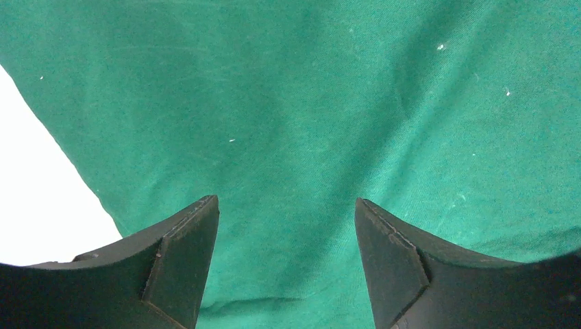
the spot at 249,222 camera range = 0.25 m
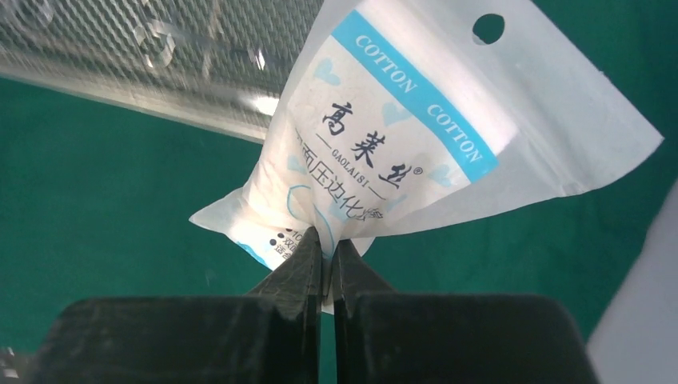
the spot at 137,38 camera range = 0.26 m
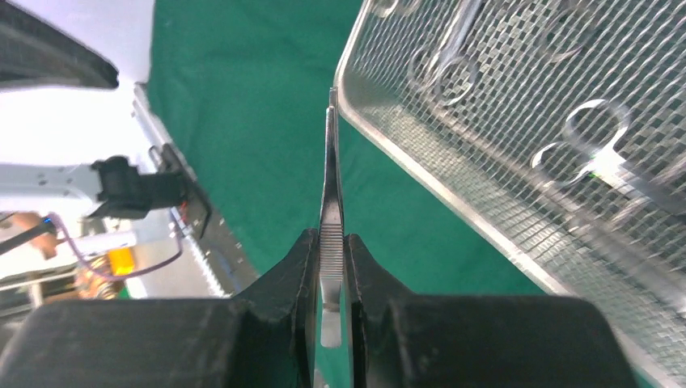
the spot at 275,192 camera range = 0.42 m
